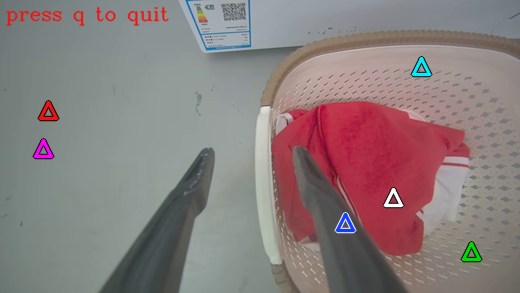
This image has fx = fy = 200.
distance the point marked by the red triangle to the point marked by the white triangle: 61.2 cm
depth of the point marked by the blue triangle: 6.1 cm
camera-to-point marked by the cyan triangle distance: 22.4 cm
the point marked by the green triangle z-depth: 21.6 cm
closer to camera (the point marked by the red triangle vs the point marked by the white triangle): the point marked by the white triangle
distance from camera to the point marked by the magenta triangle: 36.8 cm
